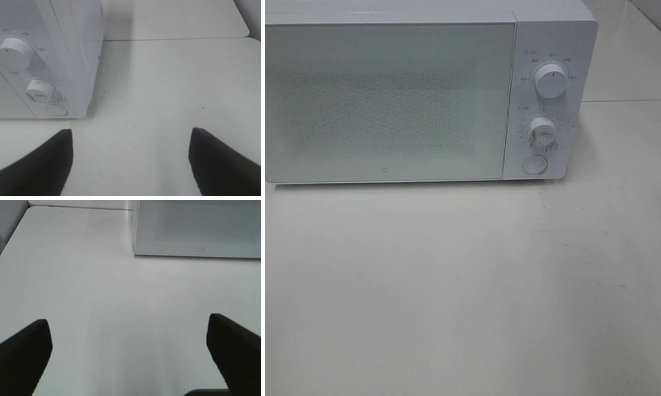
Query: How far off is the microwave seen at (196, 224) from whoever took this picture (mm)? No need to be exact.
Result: 468 millimetres from the camera.
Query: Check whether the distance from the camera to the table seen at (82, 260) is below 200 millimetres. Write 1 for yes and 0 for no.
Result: 0
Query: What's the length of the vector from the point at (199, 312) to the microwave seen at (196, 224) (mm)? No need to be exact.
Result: My estimate is 202 millimetres.
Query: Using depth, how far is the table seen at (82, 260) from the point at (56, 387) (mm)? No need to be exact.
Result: Around 305 millimetres.
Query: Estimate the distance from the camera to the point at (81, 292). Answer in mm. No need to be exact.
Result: It's 460 millimetres away.
